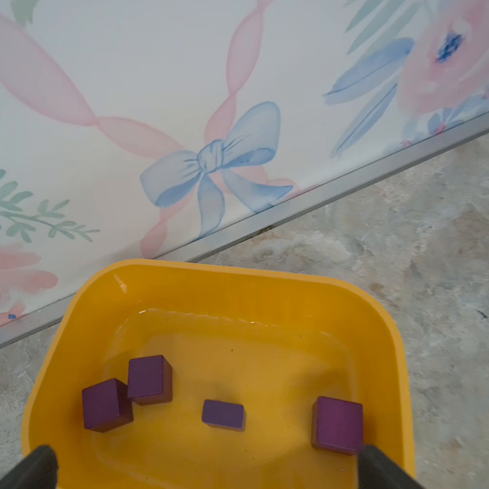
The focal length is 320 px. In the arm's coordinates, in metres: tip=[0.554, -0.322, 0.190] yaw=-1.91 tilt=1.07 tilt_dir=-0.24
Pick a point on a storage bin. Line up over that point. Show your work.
Storage bin: pixel (203, 286)
Going straight down, the gripper lands at: (248, 483)
Gap right in the image ≈ -0.024 m
Gap up in the image ≈ 0.129 m
Image right, in the arm's axes = (cos(yaw), sin(yaw)) = (cos(-1.91), sin(-1.91)) = (-0.333, -0.943)
Image up, in the arm's axes = (-sin(yaw), cos(yaw)) = (0.943, -0.333)
Move = gap right · image right + gap up · image up = -0.024 · (-0.333, -0.943) + 0.129 · (0.943, -0.333) = (0.130, -0.020) m
Goal = tip + move = (0.554, -0.322) + (0.130, -0.020) = (0.684, -0.342) m
Distance to move = √(0.130² + (-0.020)²) = 0.132 m
Lined up before moving (within 0.02 m)? 0.132 ≥ 0.02, so no
